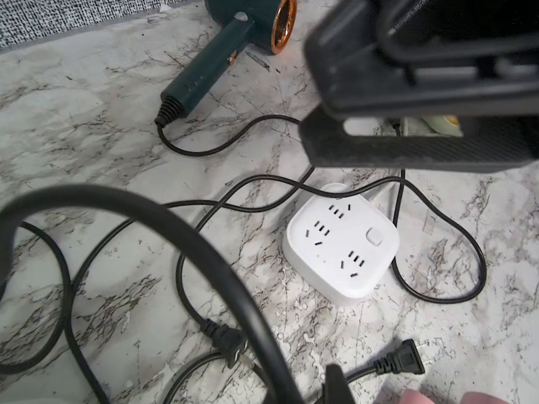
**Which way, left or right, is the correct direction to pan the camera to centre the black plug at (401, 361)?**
right

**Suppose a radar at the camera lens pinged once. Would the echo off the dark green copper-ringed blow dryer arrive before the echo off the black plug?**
no

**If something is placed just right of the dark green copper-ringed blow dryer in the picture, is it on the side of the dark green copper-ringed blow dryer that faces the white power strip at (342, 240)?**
yes

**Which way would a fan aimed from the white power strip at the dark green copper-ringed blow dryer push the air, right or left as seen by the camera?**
left

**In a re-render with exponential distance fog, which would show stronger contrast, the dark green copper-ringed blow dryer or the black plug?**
the black plug

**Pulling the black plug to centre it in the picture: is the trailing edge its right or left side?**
right

